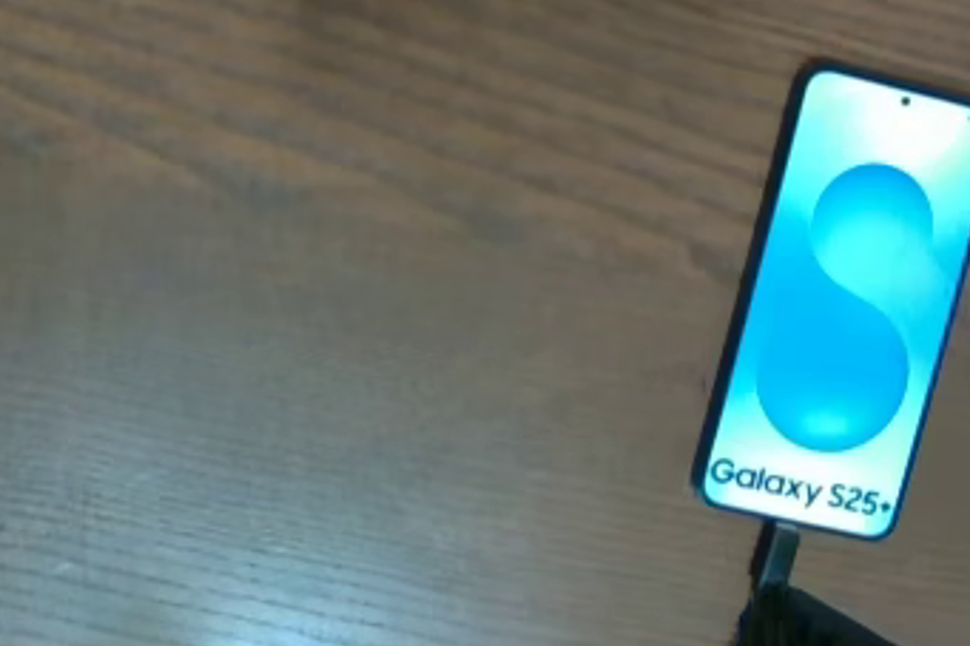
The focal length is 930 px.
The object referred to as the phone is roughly 15.7 cm long.
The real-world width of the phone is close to 7.6 cm.
